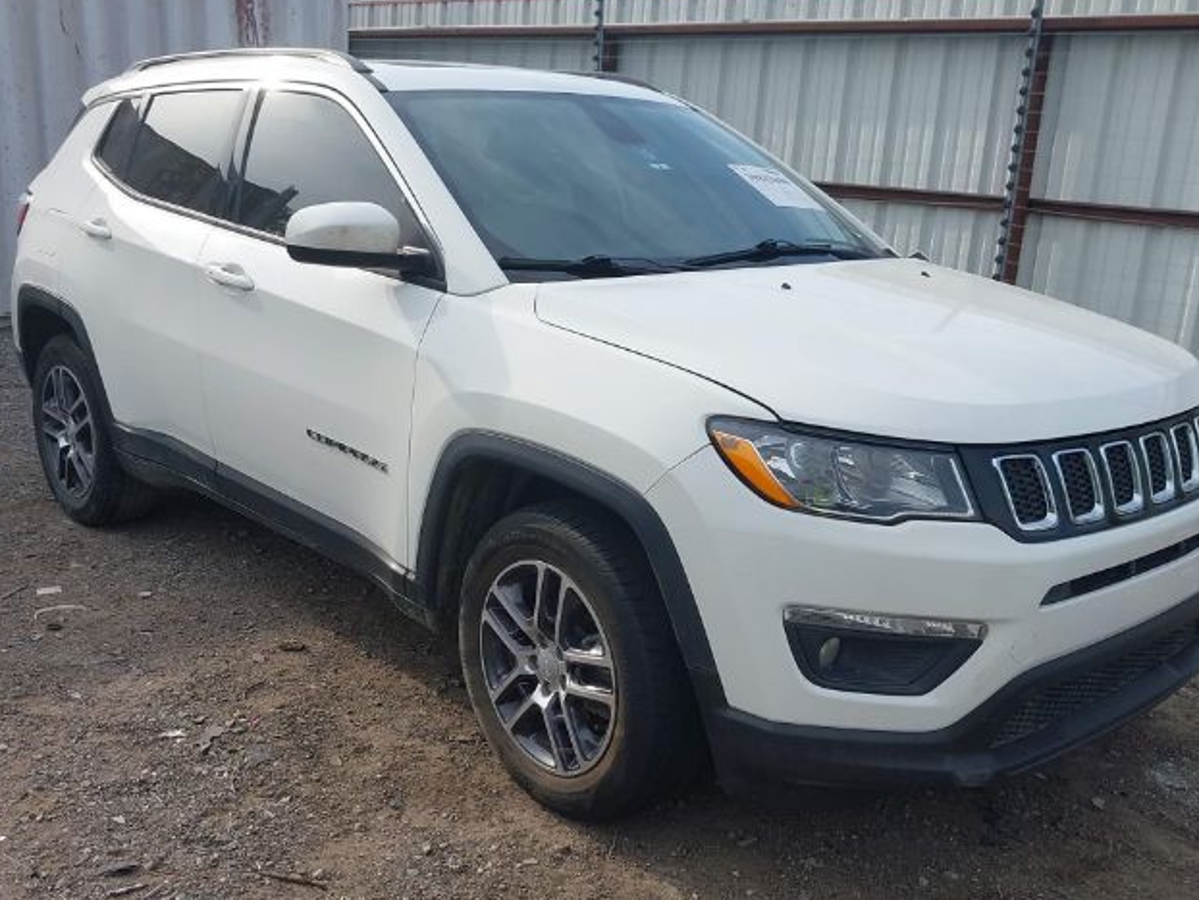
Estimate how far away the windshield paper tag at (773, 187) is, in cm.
421.1
